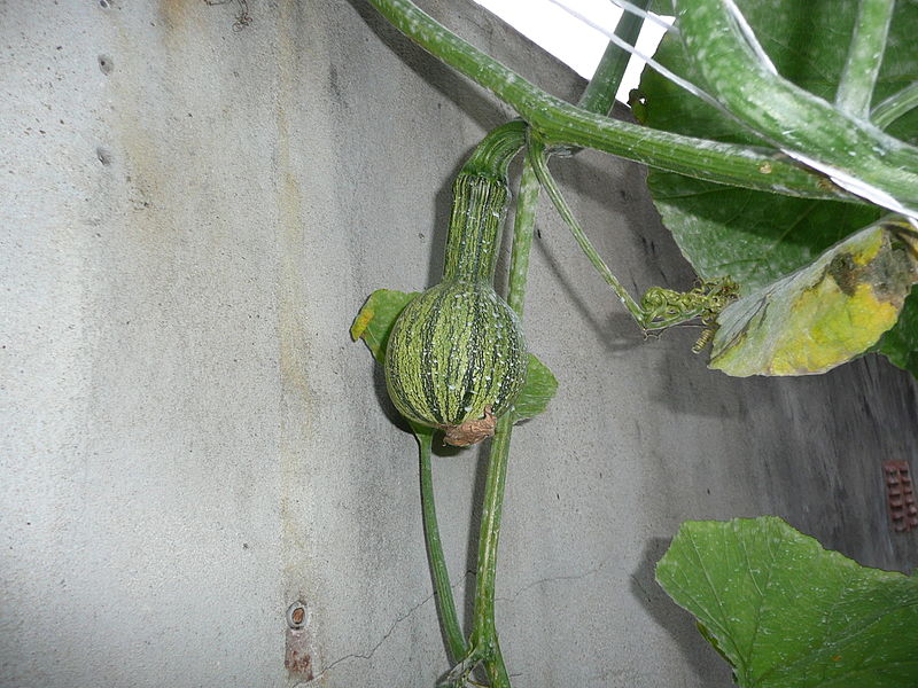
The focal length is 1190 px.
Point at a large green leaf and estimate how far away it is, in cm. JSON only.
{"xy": [381, 330], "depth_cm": 89.1}
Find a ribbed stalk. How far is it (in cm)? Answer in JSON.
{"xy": [474, 227], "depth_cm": 83.1}
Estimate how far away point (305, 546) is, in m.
0.827
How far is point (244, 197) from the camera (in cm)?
84.8
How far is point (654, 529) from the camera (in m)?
1.172
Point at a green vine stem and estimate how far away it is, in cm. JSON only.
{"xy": [436, 553], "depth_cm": 86.9}
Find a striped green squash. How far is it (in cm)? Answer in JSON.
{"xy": [459, 330], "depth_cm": 78.9}
